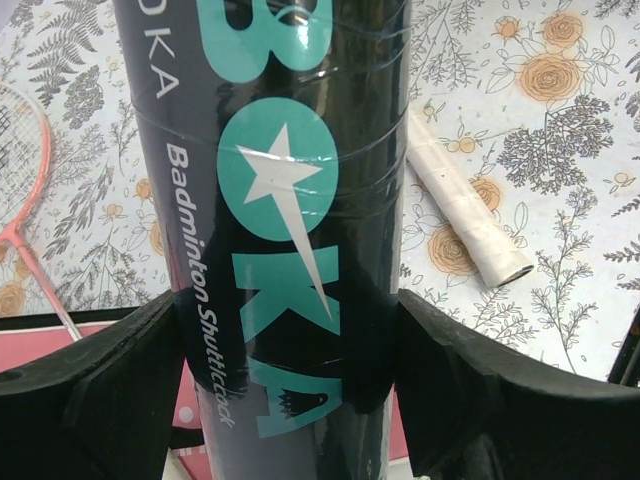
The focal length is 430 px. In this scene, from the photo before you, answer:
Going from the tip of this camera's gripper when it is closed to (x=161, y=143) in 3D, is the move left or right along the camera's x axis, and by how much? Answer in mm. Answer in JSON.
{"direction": "left", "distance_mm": 23}

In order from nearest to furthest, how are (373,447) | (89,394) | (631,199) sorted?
(89,394)
(373,447)
(631,199)

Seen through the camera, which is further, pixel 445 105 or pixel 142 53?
pixel 445 105

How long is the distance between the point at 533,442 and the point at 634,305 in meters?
0.277

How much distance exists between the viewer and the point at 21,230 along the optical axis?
0.416 meters

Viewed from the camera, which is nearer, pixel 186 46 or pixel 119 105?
pixel 186 46

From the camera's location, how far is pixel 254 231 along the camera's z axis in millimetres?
88

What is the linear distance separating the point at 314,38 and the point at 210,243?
4.5 cm

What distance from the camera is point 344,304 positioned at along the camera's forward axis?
0.327ft

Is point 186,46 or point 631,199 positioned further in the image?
point 631,199

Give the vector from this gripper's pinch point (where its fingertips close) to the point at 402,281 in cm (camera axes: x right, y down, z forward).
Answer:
(6.8, 1.0, 16.5)

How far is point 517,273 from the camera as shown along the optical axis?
275 millimetres

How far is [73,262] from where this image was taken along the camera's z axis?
15.37 inches

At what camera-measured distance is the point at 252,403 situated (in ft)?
0.355

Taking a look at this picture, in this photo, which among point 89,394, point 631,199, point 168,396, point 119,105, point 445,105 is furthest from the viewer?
point 119,105

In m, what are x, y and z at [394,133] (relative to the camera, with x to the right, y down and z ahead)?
(0.016, -0.023, 0.093)

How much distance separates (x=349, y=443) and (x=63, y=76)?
19.91 inches

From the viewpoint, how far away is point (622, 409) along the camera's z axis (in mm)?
43

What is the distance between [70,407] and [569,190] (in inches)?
12.78

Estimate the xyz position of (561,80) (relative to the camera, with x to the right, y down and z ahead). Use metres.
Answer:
(0.178, -0.118, 0.325)

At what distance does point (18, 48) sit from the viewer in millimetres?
491

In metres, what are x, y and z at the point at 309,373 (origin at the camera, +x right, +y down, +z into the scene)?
(-0.003, 0.033, 0.104)

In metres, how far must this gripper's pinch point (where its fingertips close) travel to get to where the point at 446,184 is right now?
0.190

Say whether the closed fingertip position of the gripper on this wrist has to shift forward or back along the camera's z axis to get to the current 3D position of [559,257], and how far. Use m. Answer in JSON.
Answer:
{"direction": "forward", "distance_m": 0.145}

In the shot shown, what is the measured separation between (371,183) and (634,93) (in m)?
0.316

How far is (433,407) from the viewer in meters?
0.097

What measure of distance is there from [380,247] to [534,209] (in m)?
0.247
